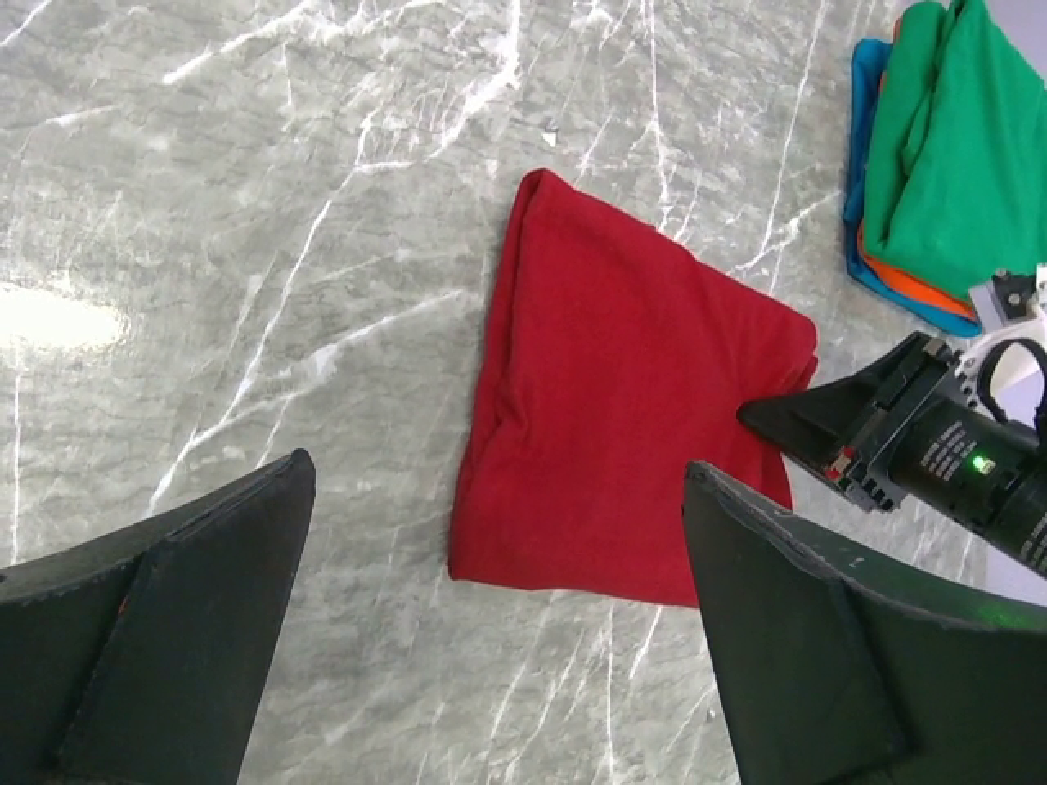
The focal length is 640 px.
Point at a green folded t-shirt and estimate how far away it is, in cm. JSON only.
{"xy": [966, 148], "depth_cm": 48.5}
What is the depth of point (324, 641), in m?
0.288
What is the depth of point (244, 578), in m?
0.114
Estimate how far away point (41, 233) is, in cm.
23.7
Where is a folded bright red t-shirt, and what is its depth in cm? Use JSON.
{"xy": [630, 426], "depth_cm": 37.0}
